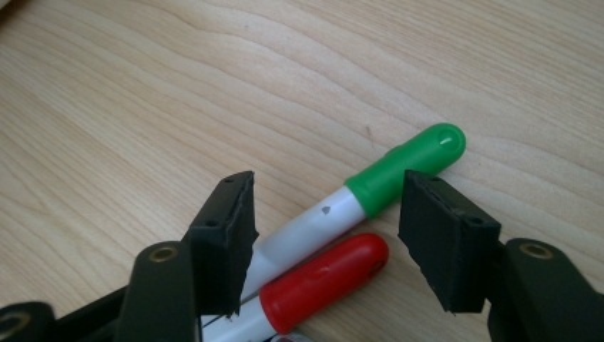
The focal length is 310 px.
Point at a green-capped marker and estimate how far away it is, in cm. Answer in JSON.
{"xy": [399, 167], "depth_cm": 11.2}
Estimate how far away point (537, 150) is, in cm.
12.2
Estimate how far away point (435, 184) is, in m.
0.08
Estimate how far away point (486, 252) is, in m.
0.07
